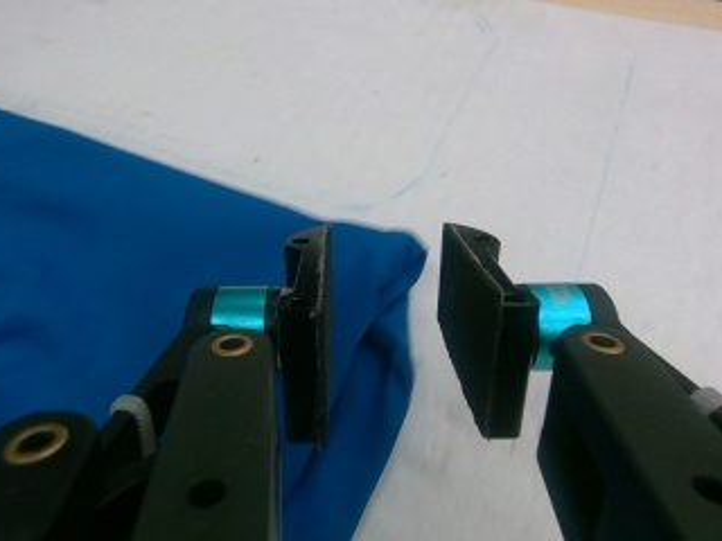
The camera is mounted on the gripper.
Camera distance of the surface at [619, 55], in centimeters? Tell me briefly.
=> Its depth is about 26.7 centimetres.
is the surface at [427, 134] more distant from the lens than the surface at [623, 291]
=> Yes
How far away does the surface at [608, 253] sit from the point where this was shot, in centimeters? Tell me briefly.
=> It's 18.9 centimetres away.
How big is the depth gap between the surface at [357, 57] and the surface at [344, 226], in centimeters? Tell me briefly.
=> Roughly 8.1 centimetres.
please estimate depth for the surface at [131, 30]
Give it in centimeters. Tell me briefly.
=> I'd estimate 30.5 centimetres.
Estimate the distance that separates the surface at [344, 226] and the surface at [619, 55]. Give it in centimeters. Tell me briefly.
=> My estimate is 18.9 centimetres.
